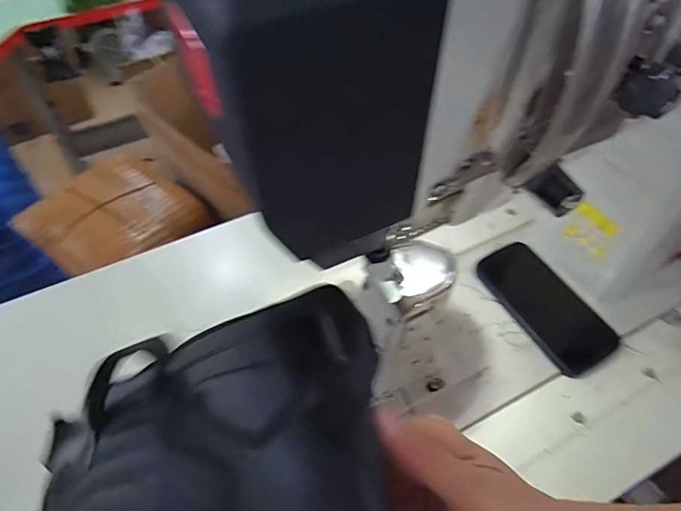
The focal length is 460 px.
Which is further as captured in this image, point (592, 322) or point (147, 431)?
point (592, 322)

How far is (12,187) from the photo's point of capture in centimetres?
126.1

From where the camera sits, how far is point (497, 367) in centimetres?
49.4

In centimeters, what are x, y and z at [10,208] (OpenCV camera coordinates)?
(-88.4, -12.6, 124.6)

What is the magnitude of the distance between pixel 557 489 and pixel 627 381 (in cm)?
14.1

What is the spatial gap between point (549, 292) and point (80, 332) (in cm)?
56.2

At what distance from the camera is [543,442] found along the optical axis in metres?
0.444

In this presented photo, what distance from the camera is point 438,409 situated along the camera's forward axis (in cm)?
46.5

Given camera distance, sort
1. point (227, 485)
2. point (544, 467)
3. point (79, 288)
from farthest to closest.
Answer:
point (79, 288) → point (544, 467) → point (227, 485)

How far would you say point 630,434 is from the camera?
0.440 m

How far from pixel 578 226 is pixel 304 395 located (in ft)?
1.437

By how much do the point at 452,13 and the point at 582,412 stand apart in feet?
1.433

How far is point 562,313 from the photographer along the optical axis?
524 millimetres

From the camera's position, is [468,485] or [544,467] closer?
[468,485]

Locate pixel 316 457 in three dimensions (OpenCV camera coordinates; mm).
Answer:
(-10, 82, 190)

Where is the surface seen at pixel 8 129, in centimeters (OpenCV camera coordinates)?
(-108.4, -41.1, 151.7)

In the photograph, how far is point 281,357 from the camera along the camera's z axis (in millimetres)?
218

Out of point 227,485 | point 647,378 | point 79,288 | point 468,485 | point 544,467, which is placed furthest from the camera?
point 79,288

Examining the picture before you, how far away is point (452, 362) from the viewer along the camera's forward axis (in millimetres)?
493

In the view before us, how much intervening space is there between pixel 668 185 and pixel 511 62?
13.92 inches

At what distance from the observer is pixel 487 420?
458mm

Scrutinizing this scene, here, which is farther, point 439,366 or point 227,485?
point 439,366

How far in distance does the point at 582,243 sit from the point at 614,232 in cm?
4.6
